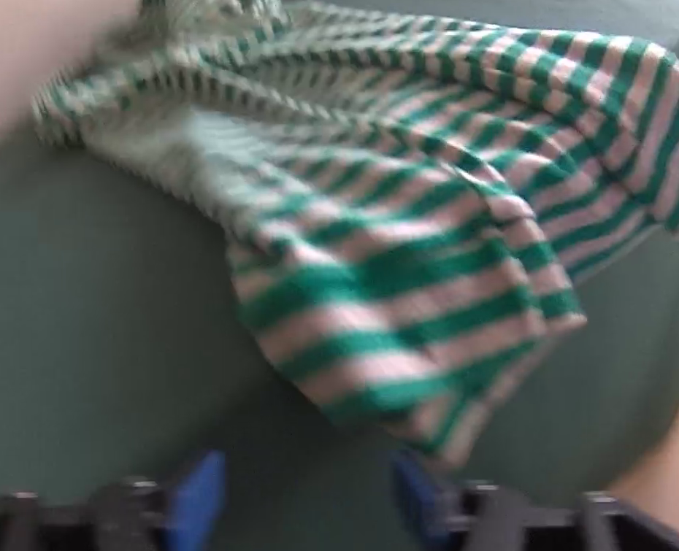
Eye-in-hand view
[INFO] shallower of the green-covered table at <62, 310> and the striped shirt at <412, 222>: striped shirt
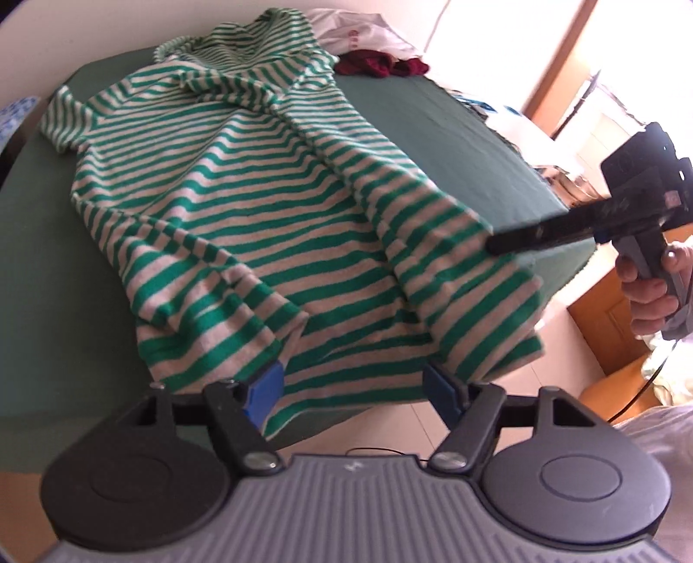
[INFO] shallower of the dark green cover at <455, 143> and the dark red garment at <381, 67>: dark green cover
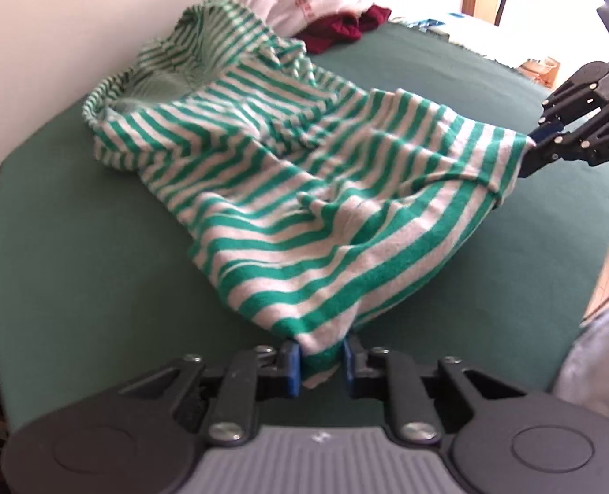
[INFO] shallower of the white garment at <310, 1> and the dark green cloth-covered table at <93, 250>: dark green cloth-covered table
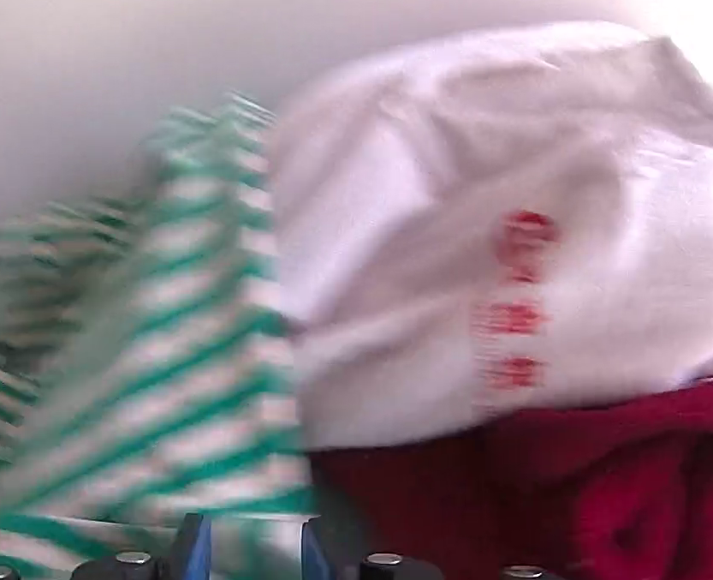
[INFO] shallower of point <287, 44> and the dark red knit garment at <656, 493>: dark red knit garment at <656, 493>
